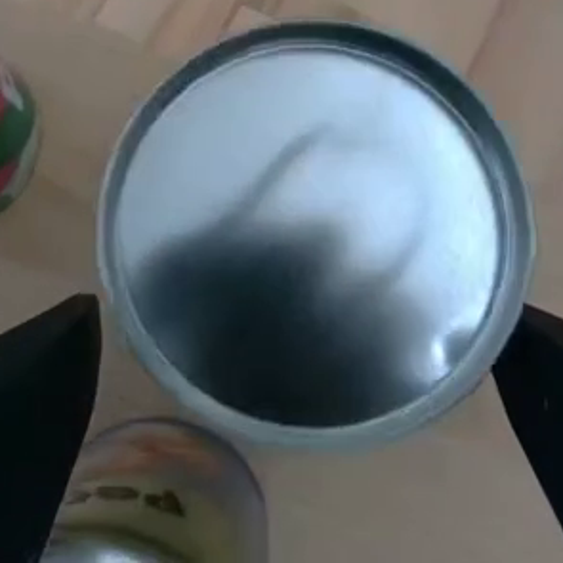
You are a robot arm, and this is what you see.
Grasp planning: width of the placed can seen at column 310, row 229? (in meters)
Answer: I'd put it at 0.063 m.
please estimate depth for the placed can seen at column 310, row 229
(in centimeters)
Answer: About 9.2 cm from the camera.
